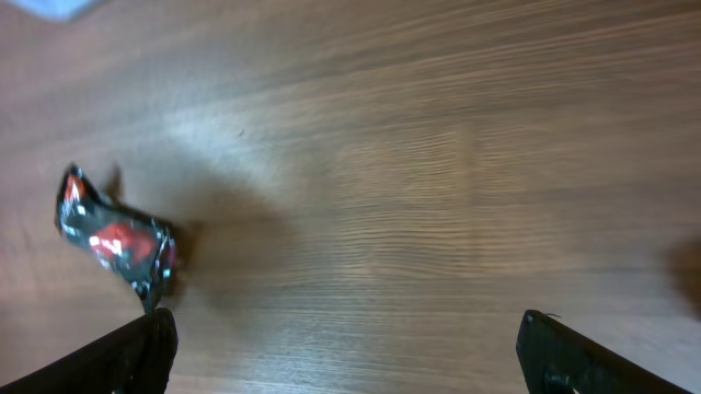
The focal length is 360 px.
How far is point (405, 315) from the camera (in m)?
0.25
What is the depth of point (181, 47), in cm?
29.0
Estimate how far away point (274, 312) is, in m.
0.29
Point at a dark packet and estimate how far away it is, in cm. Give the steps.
Position in the image: (127, 239)
Endpoints: (63, 181), (168, 278)
Size in pixels = sqrt((168 - 63)**2 + (278 - 181)**2) = 143 px
Physical size ~ 12.5 cm
Distance from the camera = focal length * physical size / size in pixels = 360 * 12.5 / 143 = 31.5 cm
